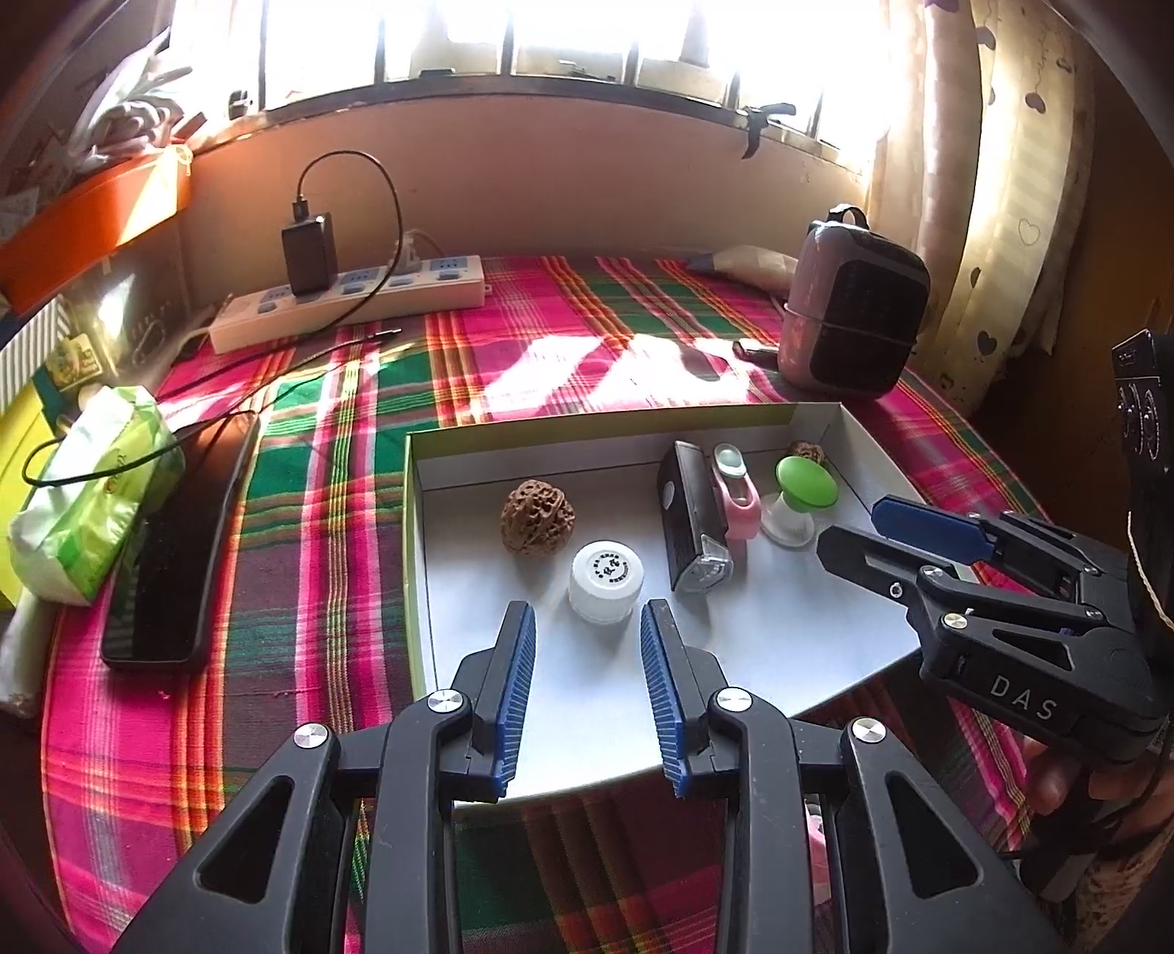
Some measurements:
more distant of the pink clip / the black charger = black charger
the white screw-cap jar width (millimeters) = 26
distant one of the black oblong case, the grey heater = grey heater
